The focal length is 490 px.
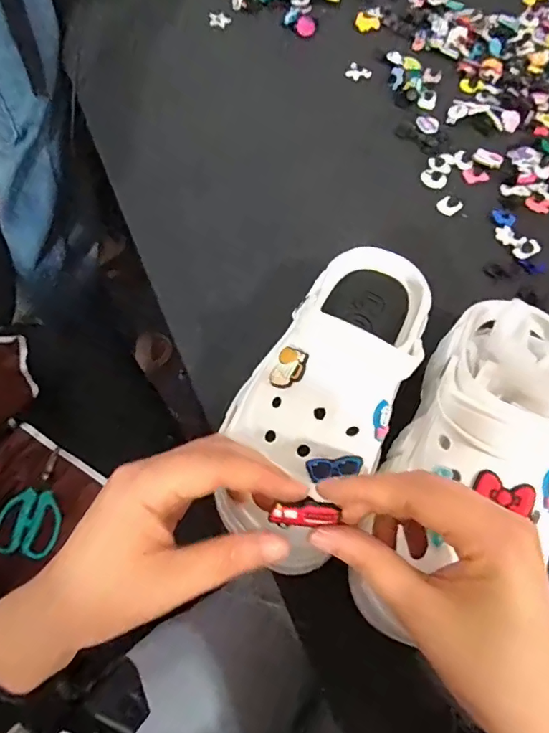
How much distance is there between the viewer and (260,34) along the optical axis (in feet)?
2.110

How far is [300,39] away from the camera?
0.638m

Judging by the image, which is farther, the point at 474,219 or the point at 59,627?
the point at 474,219

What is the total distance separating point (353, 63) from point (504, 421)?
1.735 feet

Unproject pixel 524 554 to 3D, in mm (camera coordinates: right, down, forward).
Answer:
(97, 73, 191)

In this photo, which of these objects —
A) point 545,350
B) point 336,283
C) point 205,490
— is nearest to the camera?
point 205,490

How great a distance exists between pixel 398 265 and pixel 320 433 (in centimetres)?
17.0

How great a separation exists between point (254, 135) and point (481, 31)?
1.185ft

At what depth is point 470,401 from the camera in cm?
28.9

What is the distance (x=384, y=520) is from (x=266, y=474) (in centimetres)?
6.2

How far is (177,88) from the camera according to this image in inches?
22.77

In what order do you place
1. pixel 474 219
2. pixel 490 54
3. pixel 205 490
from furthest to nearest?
pixel 490 54
pixel 474 219
pixel 205 490

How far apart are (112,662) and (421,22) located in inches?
31.32

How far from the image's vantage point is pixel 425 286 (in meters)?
0.385

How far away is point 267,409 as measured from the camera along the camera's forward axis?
0.320 meters

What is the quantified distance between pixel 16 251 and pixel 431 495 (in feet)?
2.851

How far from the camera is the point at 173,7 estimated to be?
65.9cm

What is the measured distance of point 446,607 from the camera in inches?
7.81

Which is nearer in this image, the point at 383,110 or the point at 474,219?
the point at 474,219

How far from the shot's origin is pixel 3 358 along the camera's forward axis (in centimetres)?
73.1

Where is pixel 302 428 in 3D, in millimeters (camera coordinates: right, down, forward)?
(17, 39, 308)

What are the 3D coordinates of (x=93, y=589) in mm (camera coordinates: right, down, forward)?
(-80, 98, 216)

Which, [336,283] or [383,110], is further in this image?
[383,110]
